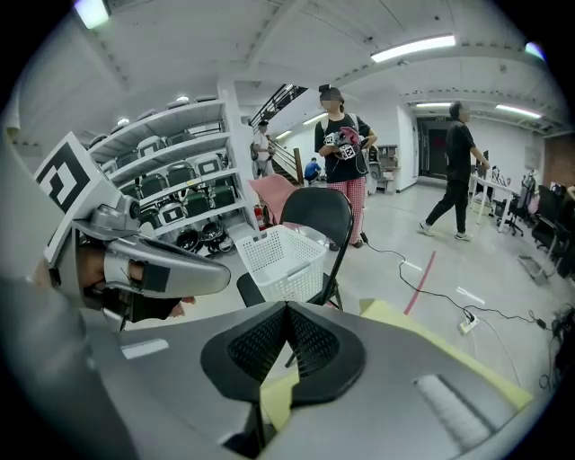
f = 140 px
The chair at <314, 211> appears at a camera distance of 581 millimeters.
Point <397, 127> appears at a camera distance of 2315 millimeters.
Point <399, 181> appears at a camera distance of 2864 millimeters.
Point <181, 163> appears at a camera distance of 1197 millimeters.
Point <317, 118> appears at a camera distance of 3770 millimeters.
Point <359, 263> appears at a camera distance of 1183 millimeters.
